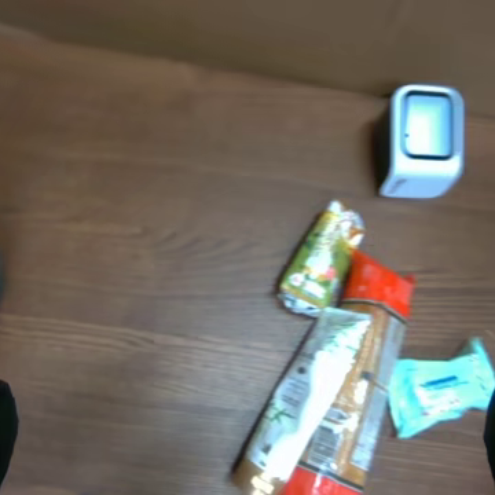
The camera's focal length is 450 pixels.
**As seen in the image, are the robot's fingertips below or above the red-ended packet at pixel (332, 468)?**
Above.

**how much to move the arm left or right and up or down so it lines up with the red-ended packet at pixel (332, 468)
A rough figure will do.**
Right 9 cm, down 31 cm.

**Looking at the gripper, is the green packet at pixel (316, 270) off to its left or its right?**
Right.

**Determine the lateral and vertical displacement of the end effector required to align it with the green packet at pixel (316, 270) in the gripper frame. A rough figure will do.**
Right 8 cm, down 17 cm.

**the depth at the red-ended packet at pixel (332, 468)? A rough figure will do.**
Approximately 43 cm.

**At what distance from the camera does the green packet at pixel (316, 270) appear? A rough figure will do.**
Approximately 50 cm.

